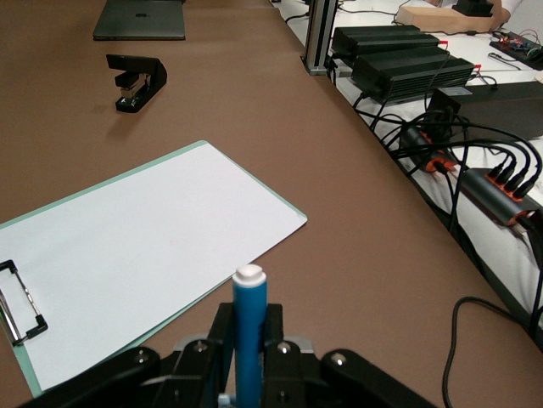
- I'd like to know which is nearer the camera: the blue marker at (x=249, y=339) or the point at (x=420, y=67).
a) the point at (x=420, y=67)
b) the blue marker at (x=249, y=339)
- b
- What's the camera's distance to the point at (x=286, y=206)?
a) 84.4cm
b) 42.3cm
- b
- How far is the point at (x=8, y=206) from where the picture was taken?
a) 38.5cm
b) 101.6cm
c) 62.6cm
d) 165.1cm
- a
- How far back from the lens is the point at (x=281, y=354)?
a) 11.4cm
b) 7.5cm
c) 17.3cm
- a
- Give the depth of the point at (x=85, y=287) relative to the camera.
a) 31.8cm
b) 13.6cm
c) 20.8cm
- a
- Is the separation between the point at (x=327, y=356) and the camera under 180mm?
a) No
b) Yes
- b
